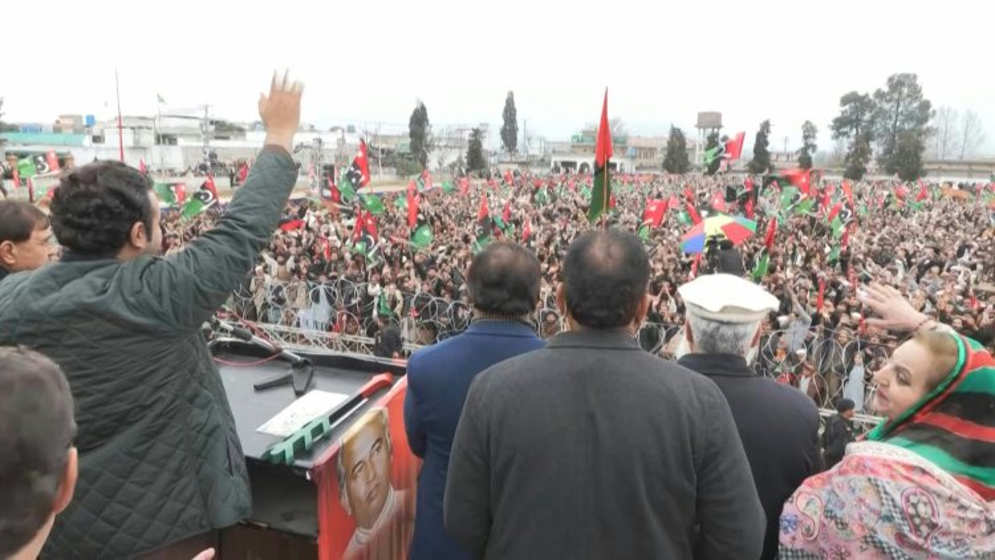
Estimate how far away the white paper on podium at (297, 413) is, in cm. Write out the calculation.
Opposite edges: (256, 431), (349, 396)
Actual size ≈ 36.5 cm
Size in pixels = √((349 − 256)² + (431 − 396)²) = 99 px
Focal length ≈ 680 px
Distance from the camera = focal length × actual size ÷ size in pixels = 680 × 36.5 ÷ 99 = 250.7 cm
